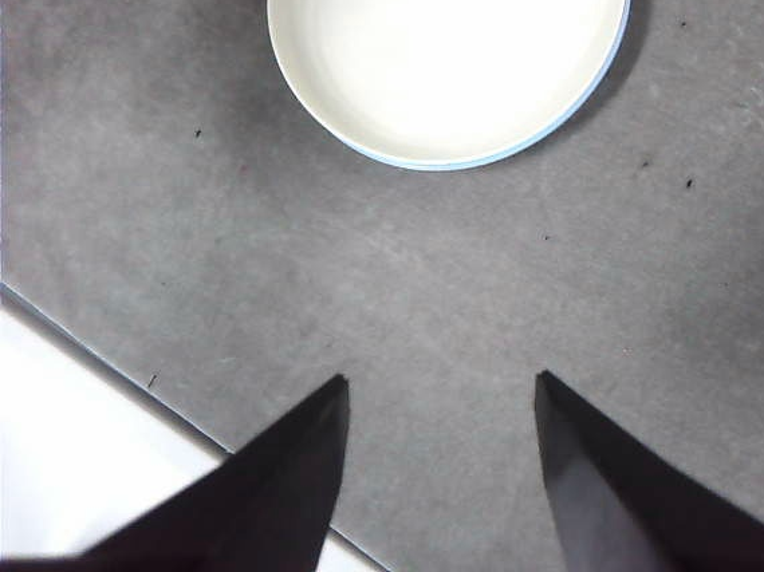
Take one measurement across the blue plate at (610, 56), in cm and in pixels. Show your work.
True size ≈ 19.8 cm
Opposite edges: (274, 50), (618, 50)
Size in pixels = 618 - 274 = 344 px
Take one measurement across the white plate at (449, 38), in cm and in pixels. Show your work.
True size ≈ 19.7 cm
Opposite edges: (274, 50), (617, 50)
Size in pixels = 617 - 274 = 343 px
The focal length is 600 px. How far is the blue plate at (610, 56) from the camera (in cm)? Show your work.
Depth = focal length × true size / size in pixels = 600 × 19.8 / 344 = 34.5 cm
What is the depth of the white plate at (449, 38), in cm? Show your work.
Depth = focal length × true size / size in pixels = 600 × 19.7 / 343 = 34.5 cm
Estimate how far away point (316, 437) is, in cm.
9.8
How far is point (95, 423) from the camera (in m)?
0.369
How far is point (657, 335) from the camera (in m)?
0.306
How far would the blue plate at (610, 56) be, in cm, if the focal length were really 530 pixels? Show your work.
Depth = focal length × true size / size in pixels = 530 × 19.8 / 344 = 30.5 cm
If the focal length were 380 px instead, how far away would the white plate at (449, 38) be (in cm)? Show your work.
Depth = focal length × true size / size in pixels = 380 × 19.7 / 343 = 21.8 cm
